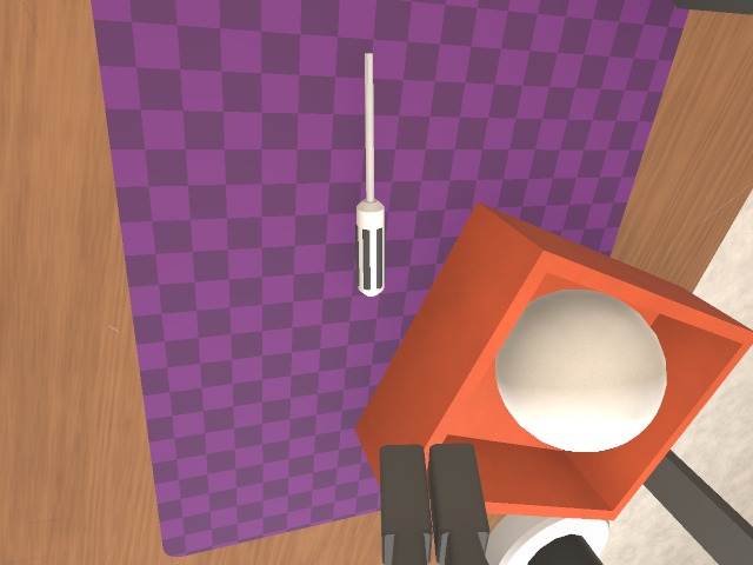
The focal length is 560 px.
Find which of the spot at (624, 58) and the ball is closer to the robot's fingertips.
the ball
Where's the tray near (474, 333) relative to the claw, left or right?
right
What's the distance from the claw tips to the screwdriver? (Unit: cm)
11.7 cm
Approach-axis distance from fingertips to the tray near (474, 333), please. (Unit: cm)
9.3 cm
